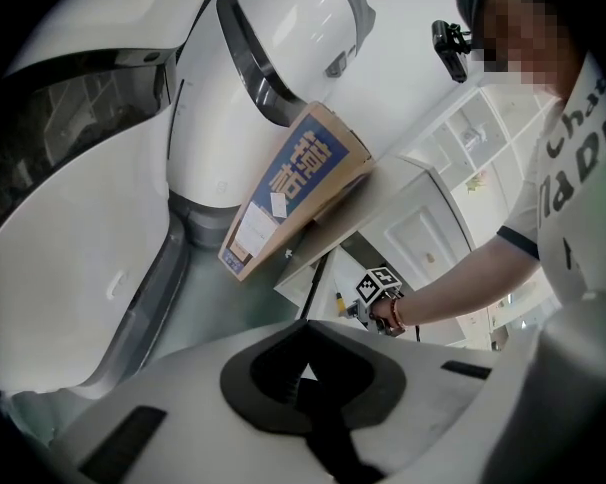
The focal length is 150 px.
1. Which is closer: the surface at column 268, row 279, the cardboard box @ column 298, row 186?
the cardboard box @ column 298, row 186
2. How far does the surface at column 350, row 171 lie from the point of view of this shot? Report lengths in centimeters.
25.9 centimeters
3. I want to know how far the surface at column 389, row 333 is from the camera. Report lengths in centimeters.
29.7 centimeters
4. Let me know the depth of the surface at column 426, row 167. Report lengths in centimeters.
25.7 centimeters
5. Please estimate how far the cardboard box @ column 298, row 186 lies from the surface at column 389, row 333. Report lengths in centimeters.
40.2 centimeters
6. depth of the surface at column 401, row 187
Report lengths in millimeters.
305 millimeters
